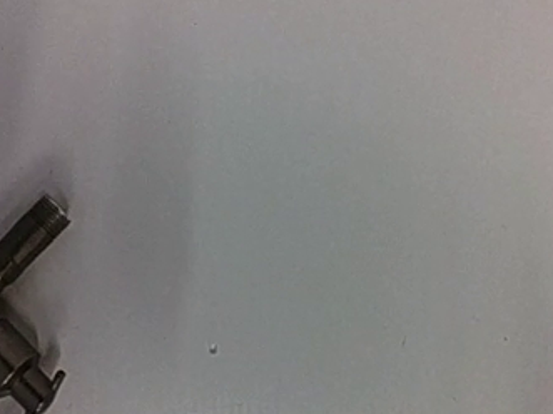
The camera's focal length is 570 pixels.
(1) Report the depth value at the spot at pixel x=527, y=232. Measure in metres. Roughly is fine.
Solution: 0.36 m.
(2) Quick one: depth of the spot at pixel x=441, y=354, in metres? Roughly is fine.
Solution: 0.32 m.
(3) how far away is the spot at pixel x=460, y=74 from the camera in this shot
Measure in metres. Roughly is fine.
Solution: 0.37 m.
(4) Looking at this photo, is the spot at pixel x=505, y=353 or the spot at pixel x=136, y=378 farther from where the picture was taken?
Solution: The spot at pixel x=505, y=353.
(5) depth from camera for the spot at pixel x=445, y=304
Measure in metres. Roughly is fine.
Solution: 0.33 m.
